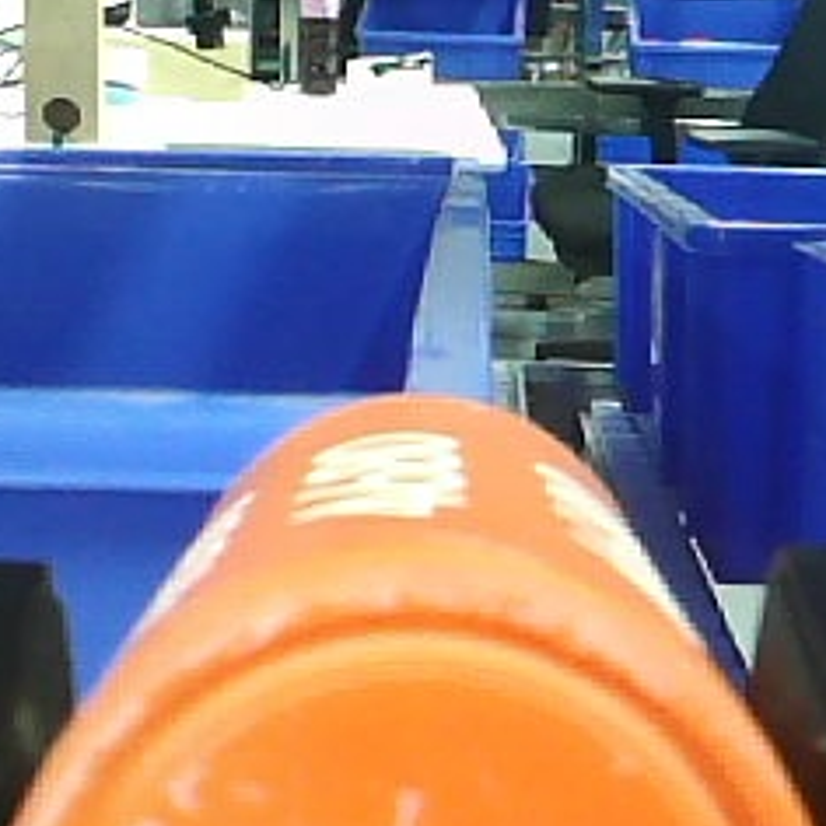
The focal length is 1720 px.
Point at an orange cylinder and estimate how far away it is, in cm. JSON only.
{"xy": [407, 813], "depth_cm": 8.5}
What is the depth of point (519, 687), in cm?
8.6
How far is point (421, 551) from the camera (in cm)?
9.3
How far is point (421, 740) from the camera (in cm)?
8.6
